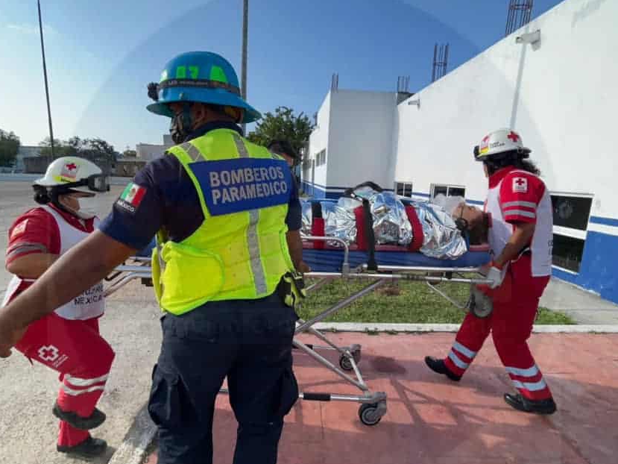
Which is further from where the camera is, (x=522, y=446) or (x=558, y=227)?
(x=558, y=227)

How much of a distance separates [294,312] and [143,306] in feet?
11.9

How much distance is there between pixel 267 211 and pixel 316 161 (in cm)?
2173

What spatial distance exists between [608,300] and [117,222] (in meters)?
6.27

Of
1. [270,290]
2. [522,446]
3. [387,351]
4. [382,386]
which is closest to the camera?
[270,290]

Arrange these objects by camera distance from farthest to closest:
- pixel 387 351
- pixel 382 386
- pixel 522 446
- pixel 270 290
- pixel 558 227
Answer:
pixel 558 227
pixel 387 351
pixel 382 386
pixel 522 446
pixel 270 290

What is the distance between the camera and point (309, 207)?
2.60 m

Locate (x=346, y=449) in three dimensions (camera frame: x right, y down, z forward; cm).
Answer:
(22, 129, 216)

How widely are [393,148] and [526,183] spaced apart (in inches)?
515

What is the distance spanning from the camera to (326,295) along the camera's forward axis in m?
5.12

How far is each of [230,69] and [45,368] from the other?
2933 millimetres

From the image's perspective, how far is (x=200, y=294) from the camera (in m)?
1.24

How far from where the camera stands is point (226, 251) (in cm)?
125

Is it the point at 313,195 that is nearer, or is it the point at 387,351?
the point at 387,351

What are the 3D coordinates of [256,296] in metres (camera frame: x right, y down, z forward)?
(-0.19, 0.23, 1.31)

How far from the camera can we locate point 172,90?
1.35 metres

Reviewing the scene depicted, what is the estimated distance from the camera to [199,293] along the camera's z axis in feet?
4.08

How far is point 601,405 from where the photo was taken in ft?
8.90

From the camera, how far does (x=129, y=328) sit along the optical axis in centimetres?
380

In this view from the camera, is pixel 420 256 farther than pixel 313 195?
No

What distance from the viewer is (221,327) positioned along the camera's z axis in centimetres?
125

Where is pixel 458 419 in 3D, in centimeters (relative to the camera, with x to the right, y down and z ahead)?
(102, 128, 249)

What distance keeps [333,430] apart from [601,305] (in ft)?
15.0
